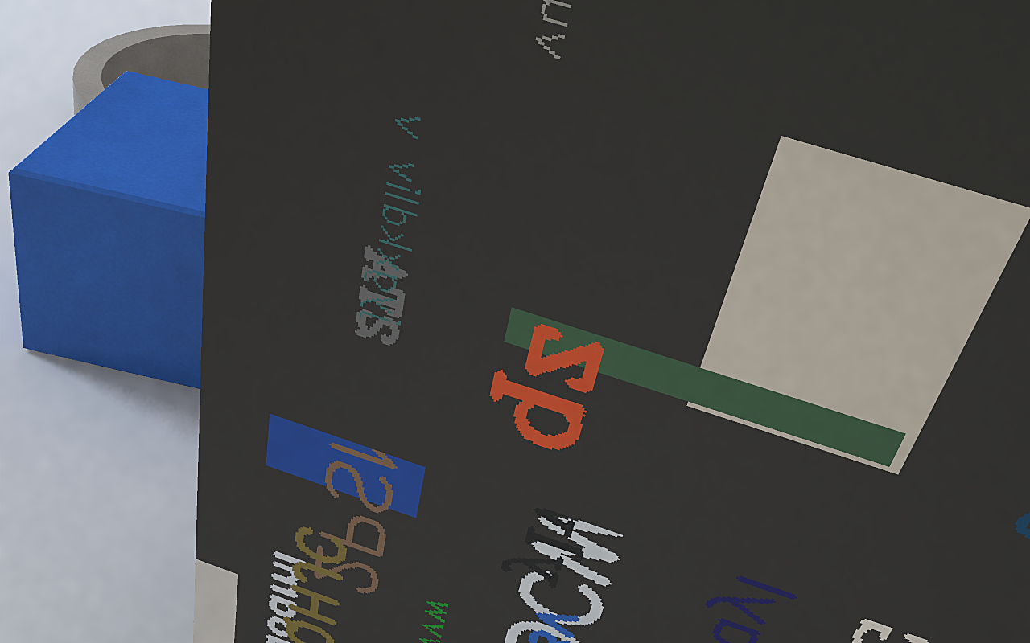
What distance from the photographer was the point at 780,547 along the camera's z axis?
0.394 ft

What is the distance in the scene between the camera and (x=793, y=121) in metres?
0.096

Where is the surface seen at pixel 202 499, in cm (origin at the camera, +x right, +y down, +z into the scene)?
(-4.0, 2.3, 14.2)

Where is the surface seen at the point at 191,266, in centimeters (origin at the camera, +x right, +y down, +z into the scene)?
(-7.1, -1.2, 24.6)

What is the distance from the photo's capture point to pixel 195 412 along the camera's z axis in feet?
0.852

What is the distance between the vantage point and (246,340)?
0.126 meters

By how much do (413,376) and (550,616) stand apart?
1.42 inches

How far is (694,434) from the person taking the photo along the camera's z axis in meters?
0.116

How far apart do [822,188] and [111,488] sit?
0.184m

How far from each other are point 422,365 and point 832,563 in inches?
1.91

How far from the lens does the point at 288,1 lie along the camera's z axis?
0.103 metres

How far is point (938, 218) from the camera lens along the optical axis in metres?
0.097

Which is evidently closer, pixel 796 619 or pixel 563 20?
pixel 563 20

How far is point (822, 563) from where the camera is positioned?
12.0 centimetres

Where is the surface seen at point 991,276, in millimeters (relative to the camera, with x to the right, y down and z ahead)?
(42, -4, 98)

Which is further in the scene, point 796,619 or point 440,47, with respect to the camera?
point 796,619

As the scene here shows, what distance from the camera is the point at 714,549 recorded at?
0.123 metres

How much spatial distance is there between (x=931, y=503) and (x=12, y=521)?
0.599 ft

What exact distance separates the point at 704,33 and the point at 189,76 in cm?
32.0
